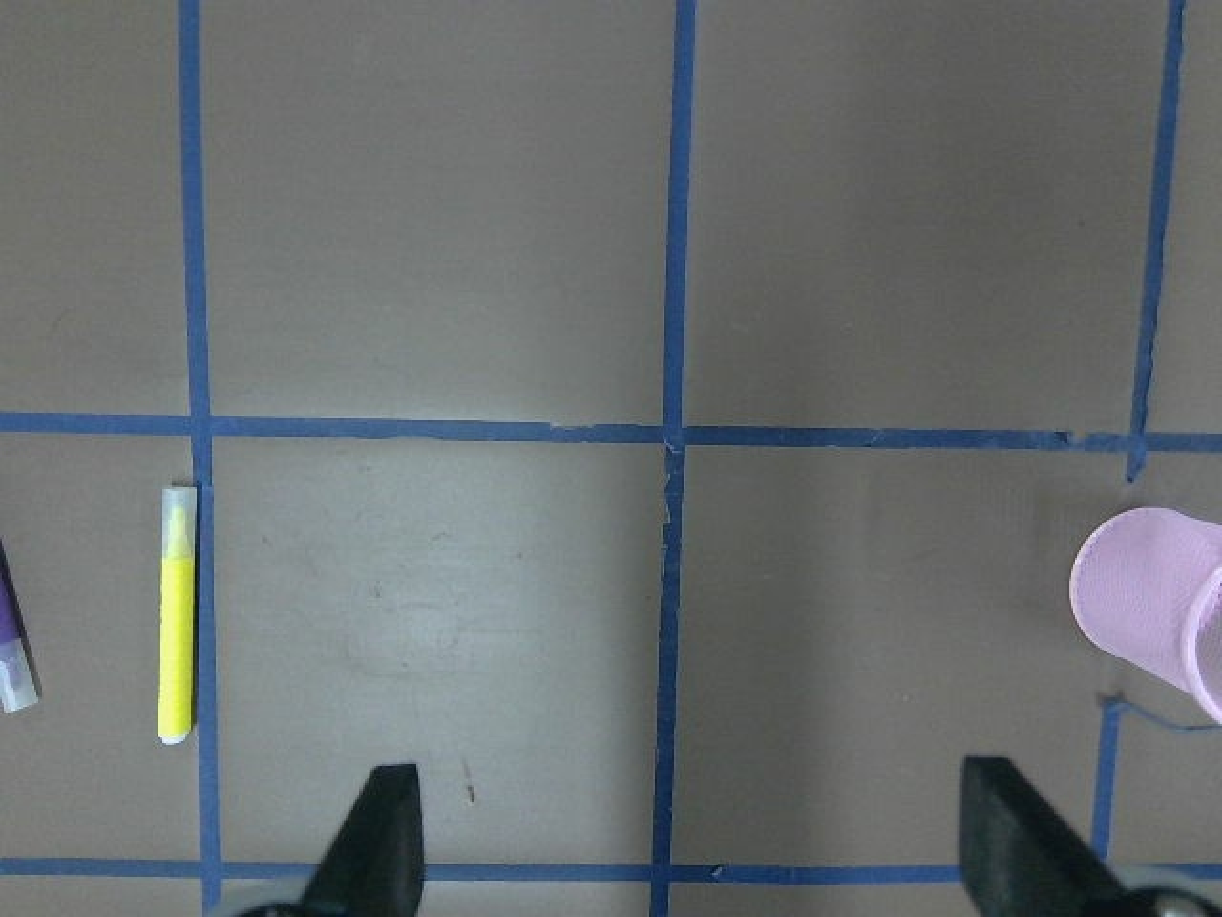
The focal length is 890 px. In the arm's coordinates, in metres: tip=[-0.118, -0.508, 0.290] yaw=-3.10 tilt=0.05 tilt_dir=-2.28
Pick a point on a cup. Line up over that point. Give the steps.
Cup: at (1154, 610)
Where the gripper would land: (625, 528)
Gap right in the picture: about 0.235 m
Gap up in the picture: about -0.033 m
Picture right, in the arm's axes = (cos(yaw), sin(yaw)) = (cos(-3.10), sin(-3.10)) = (-0.999, -0.042)
Picture up, in the arm's axes = (-sin(yaw), cos(yaw)) = (0.042, -0.999)
Move = gap right * picture right + gap up * picture up = 0.235 * (-0.999, -0.042) + (-0.033) * (0.042, -0.999) = (-0.236, 0.023) m
Goal = tip + move = (-0.118, -0.508) + (-0.236, 0.023) = (-0.354, -0.485) m
Distance to move = sqrt((-0.236)^2 + 0.023^2) = 0.237 m
Lined up already (within 0.02 m)? 0.237 >= 0.02, so no
